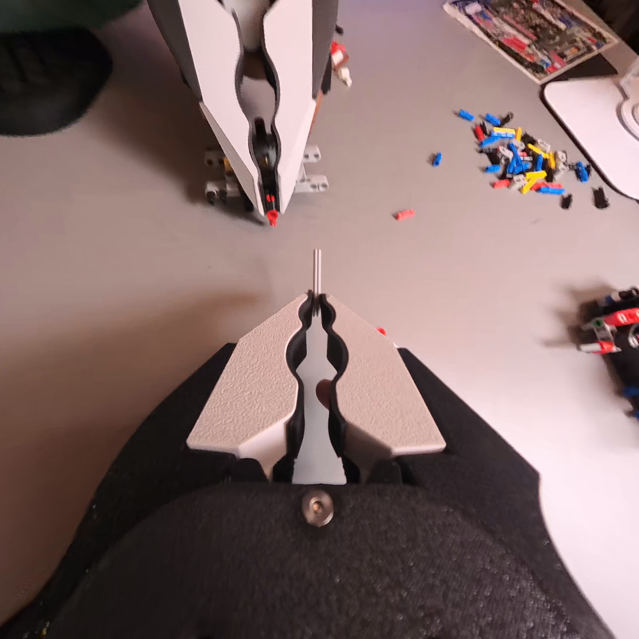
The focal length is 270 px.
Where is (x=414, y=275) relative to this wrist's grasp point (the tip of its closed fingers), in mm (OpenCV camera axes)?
(72, -19, 51)

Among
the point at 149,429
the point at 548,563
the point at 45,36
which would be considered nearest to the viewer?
the point at 548,563

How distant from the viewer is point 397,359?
0.089 m

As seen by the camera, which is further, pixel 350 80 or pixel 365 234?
pixel 350 80

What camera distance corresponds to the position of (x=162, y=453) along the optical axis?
0.062 m

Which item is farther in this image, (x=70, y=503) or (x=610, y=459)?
(x=610, y=459)

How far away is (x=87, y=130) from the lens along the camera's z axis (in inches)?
8.37

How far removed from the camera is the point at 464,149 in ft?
0.845

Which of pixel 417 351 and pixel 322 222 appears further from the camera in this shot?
pixel 322 222

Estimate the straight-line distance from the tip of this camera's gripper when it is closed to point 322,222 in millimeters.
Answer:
84

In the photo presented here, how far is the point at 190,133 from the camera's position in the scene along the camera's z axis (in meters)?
0.225

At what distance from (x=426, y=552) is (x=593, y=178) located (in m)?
0.381

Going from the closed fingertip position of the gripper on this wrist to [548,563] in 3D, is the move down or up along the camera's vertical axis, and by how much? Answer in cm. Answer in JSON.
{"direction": "down", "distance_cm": 5.6}

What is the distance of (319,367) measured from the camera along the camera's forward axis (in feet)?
0.563

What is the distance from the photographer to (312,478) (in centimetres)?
15.0

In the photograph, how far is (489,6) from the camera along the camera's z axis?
35.9 cm

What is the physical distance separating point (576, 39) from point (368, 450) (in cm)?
59.7

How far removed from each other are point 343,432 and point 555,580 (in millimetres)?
44

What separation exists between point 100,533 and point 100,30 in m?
0.409

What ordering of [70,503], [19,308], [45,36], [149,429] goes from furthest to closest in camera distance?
[45,36] > [19,308] > [70,503] > [149,429]

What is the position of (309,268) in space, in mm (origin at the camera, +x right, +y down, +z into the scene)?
(-7, -37, 195)

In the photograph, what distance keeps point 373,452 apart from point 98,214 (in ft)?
0.770

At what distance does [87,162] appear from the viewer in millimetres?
203

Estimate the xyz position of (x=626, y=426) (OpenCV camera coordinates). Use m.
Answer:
(0.208, 0.073, 0.181)

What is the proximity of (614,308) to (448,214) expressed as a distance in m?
0.138

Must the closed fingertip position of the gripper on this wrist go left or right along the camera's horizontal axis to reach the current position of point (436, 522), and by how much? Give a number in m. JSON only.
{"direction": "right", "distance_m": 0.021}

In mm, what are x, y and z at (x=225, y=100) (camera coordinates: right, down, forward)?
(-51, -118, 145)
